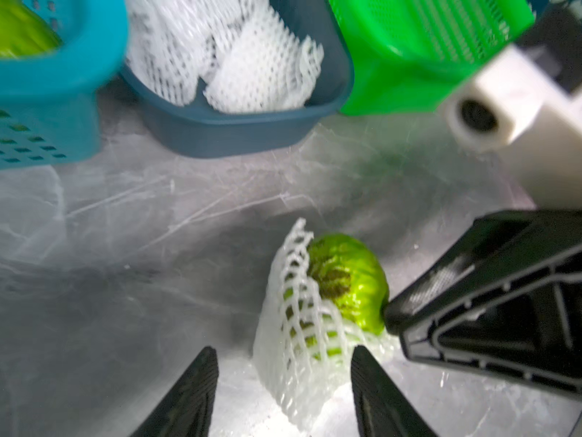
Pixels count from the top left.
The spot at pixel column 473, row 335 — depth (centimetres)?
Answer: 11.1 cm
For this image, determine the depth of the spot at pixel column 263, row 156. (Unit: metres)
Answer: 0.218 m
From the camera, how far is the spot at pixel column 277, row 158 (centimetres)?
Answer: 22.3 cm
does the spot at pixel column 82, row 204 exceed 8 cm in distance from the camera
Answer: Yes
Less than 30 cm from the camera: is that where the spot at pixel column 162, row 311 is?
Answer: Yes
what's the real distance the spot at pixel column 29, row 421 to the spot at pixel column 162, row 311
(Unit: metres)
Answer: 0.075 m
